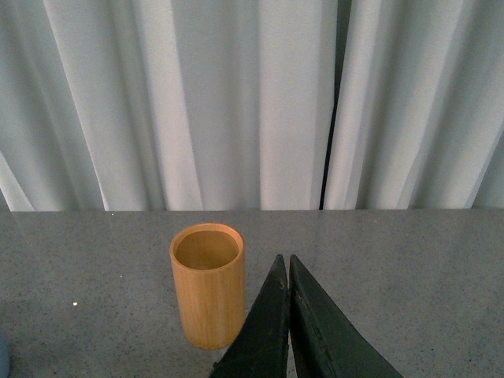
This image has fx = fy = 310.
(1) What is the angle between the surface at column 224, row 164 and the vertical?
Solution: 4 degrees
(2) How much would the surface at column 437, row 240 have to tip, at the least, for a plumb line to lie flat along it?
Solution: 90 degrees
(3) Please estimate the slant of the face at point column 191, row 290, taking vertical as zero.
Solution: 1 degree
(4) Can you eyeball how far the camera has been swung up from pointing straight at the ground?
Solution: 61 degrees
